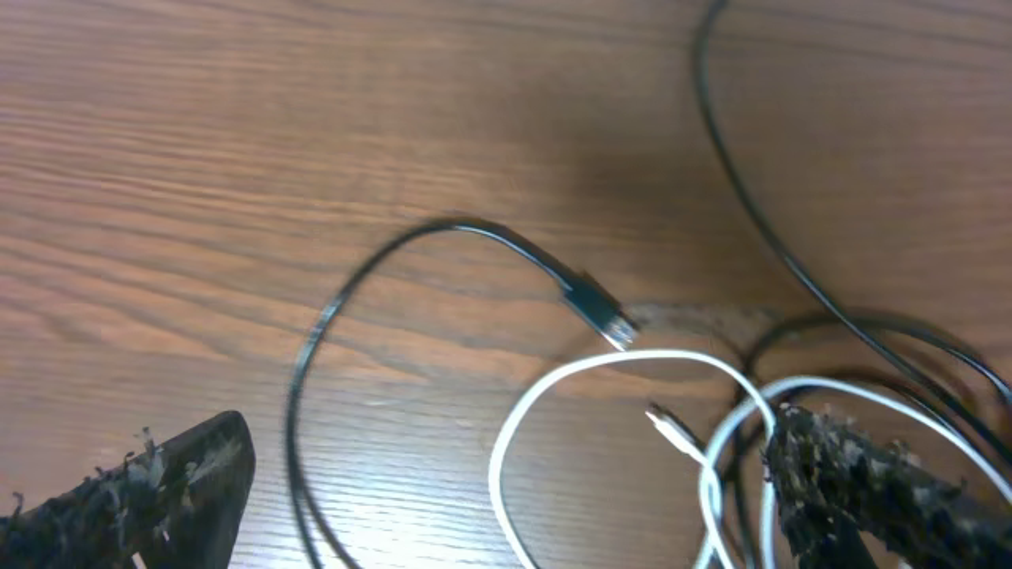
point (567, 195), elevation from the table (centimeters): 0.0
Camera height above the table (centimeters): 26.5
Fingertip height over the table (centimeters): 16.7
